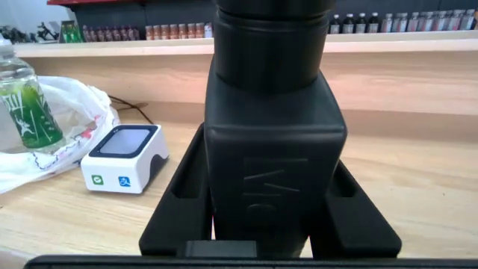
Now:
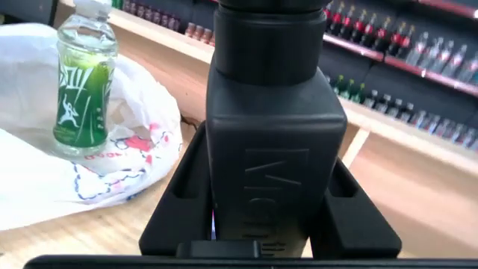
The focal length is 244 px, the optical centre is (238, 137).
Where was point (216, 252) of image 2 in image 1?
on the gripper
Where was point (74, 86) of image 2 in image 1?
[16, 107]
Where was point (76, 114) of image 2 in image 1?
[28, 125]
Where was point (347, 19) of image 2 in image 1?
out of view
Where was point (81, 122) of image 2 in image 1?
[34, 130]
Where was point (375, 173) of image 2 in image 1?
hidden
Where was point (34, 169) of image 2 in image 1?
[7, 163]
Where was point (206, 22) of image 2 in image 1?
[160, 19]
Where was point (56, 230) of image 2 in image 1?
[32, 191]
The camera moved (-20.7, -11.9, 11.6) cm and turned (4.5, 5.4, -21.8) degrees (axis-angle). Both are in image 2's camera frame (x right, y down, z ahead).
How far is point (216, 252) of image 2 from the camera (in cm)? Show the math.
In image 1: it moves with the camera, so can't triangulate
Depth by eye ≈ 6.0 cm
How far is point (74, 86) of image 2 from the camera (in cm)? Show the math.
In image 1: (16, 107)
Lens distortion: small
Corrected for the turn = (16, 107) rotated by (-4.5, -5.4, 21.8) degrees = (2, 34)
Shift in x = 2 - 74 = -72 px
Pixels from centre = 2 - 238 = -236 px
Depth = (focal length * move right - pixels from centre * move ahead) / shift = (244 * (-20.7) - (-236) * 11.6) / (-72) = (-5050.8 - (-2737.6)) / (-72) = -2313.2 / (-72) = 32.1 cm
